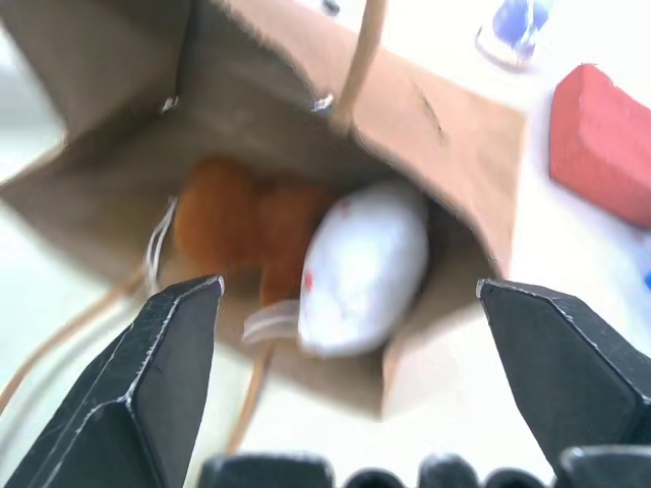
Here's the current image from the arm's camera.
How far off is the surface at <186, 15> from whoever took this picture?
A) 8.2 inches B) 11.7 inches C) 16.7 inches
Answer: A)
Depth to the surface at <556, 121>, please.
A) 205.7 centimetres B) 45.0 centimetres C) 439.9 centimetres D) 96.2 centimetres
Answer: B)
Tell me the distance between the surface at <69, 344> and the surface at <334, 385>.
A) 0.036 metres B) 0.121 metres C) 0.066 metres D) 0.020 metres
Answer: B)
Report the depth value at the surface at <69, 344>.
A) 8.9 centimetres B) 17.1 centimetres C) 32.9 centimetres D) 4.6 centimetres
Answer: B)
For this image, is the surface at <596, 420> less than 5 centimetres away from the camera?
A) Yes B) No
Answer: B)
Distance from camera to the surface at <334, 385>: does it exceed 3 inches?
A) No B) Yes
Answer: B)
